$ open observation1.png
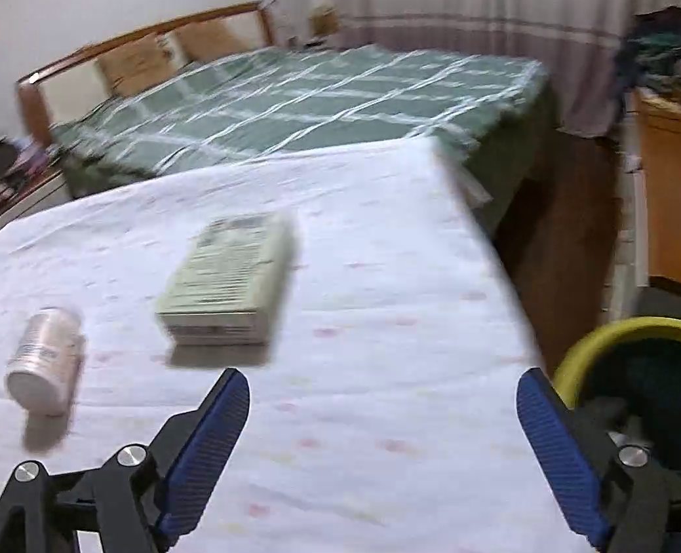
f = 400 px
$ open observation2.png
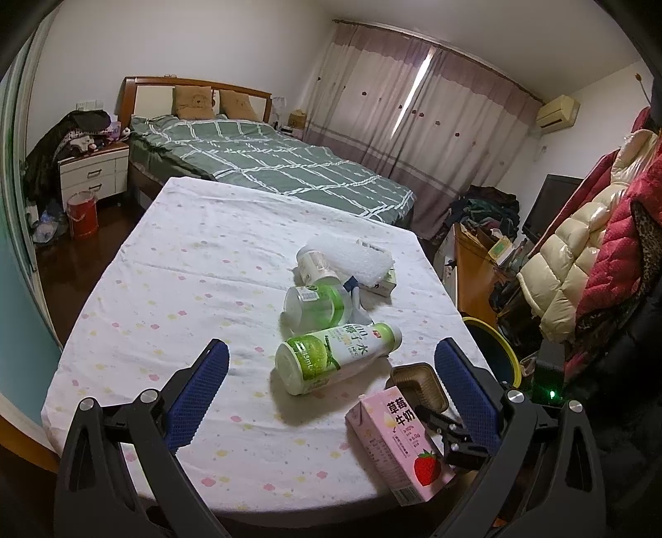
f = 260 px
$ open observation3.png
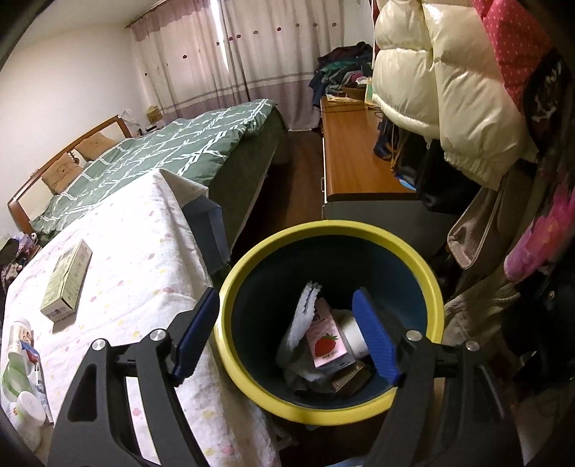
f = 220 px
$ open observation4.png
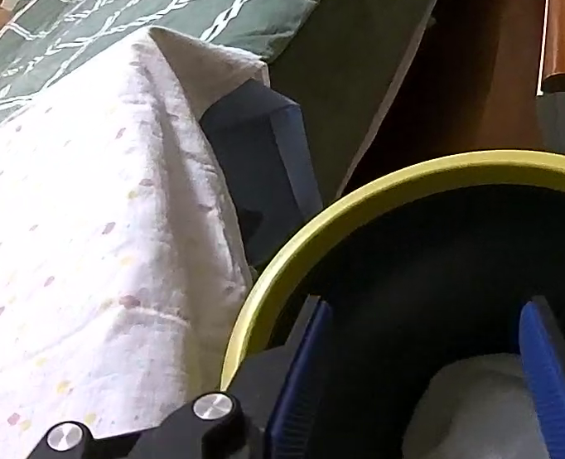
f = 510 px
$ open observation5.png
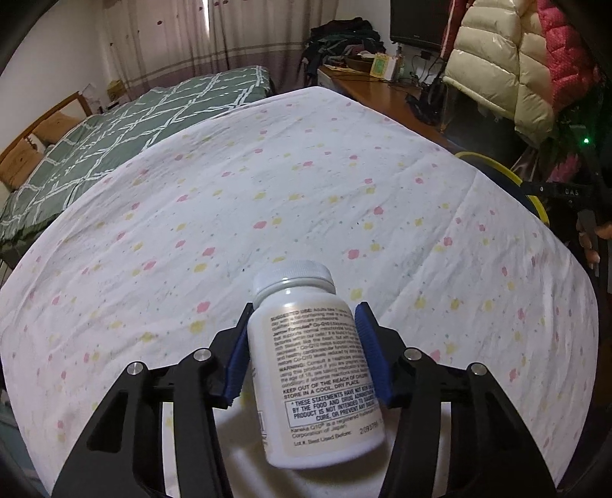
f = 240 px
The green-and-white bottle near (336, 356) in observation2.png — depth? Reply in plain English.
23.6 cm from the camera.
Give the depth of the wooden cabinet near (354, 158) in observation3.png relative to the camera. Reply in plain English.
That's 69.3 cm.
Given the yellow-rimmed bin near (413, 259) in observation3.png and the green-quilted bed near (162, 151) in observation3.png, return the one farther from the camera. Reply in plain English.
My answer is the green-quilted bed.
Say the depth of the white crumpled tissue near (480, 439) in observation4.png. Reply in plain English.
Estimated at 32.6 cm.
